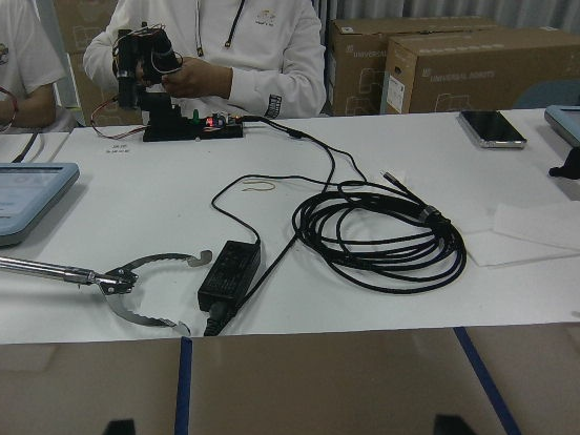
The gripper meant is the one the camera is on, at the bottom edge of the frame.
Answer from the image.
How big is the gap between the gripper tips and the power brick seen at (228,269)? A rough figure will do. 17 in.
